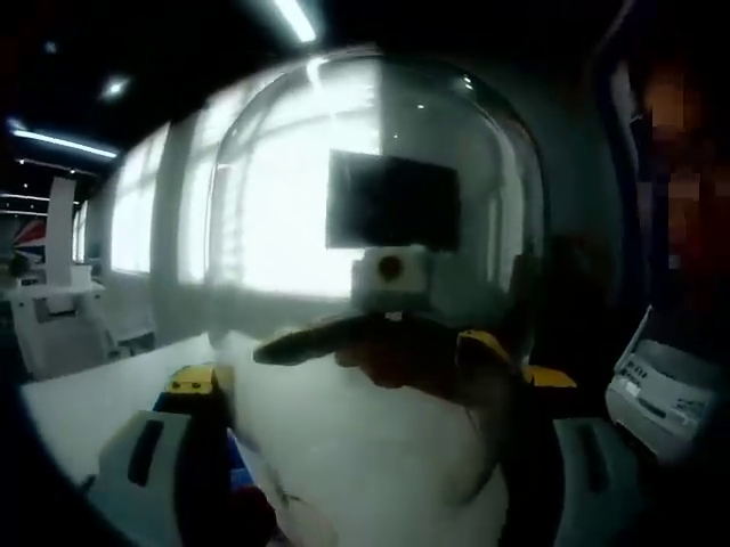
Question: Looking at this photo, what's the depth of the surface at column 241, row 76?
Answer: 156.9 cm.

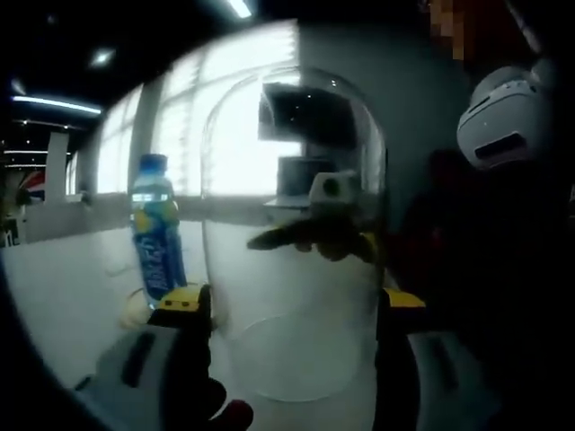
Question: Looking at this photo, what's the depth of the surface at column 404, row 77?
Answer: 103.0 cm.

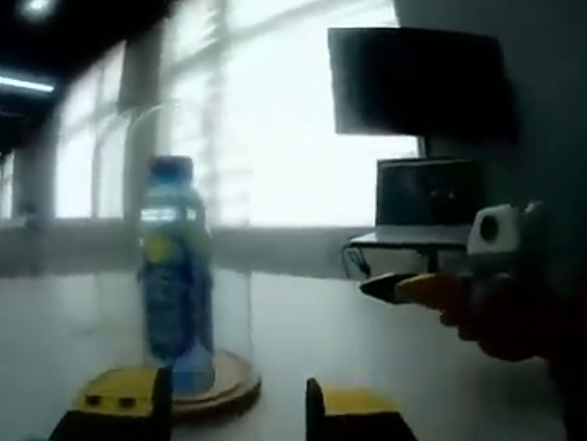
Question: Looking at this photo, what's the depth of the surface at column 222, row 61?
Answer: 205.2 cm.

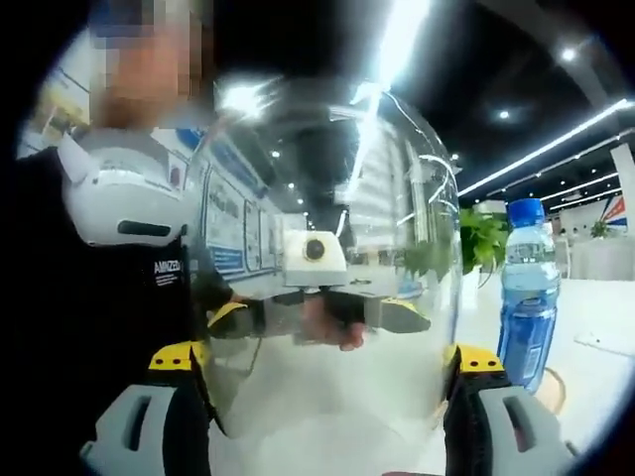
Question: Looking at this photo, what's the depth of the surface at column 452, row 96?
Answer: 181.6 cm.

